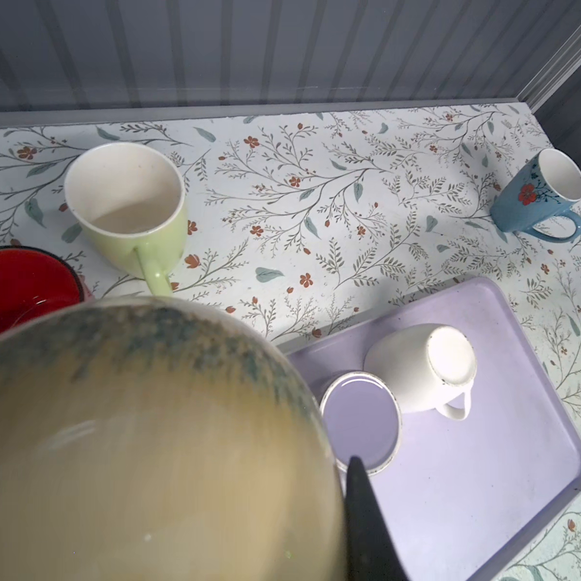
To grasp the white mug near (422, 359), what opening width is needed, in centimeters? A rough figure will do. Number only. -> 11
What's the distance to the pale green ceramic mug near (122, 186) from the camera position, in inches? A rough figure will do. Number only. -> 11
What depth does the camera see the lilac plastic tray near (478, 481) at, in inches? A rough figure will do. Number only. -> 14
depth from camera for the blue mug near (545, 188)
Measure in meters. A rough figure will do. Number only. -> 0.43
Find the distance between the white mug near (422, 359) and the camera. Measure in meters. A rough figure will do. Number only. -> 0.28
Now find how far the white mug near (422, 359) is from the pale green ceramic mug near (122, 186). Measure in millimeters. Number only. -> 302
